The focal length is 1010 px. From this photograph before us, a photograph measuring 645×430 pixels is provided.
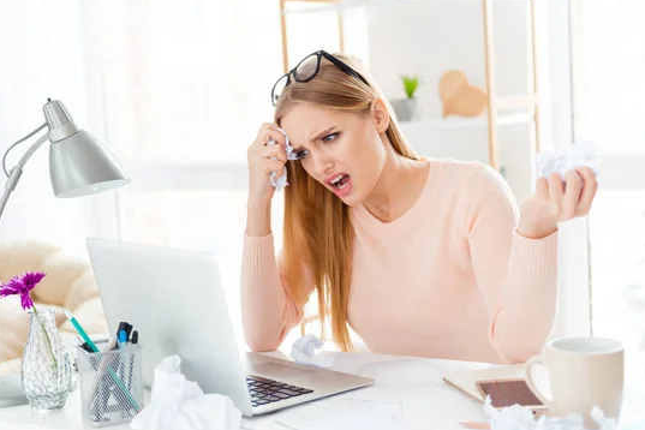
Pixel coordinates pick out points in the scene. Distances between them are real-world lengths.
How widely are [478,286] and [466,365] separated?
0.35m

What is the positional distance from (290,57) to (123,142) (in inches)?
33.5

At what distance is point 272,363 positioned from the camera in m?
1.66

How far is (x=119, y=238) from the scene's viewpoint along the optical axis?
3835mm

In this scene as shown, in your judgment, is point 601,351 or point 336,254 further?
point 336,254

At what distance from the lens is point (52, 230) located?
357cm

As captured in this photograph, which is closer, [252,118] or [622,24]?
[622,24]

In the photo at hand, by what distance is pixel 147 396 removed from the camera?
4.86ft

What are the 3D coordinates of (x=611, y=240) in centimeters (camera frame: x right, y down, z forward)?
(88, 8, 308)

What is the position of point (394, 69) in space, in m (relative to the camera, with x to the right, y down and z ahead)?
(0.23, -0.47, 3.27)

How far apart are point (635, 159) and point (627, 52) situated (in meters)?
0.33

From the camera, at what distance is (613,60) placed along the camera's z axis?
3.04 m

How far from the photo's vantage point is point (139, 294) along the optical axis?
1475mm

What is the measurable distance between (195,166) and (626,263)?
156cm

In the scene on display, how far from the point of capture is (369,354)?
1.72m

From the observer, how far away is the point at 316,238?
6.54ft

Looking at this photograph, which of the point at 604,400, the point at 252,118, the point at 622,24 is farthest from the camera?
the point at 252,118

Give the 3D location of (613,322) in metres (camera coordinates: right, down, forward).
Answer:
(0.90, 0.33, 3.12)

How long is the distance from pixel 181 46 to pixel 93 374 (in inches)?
97.9

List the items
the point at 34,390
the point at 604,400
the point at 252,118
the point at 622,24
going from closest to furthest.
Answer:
the point at 604,400 → the point at 34,390 → the point at 622,24 → the point at 252,118

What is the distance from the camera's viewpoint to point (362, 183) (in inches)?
74.3

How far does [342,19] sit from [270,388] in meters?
2.04

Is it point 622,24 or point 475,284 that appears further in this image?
point 622,24
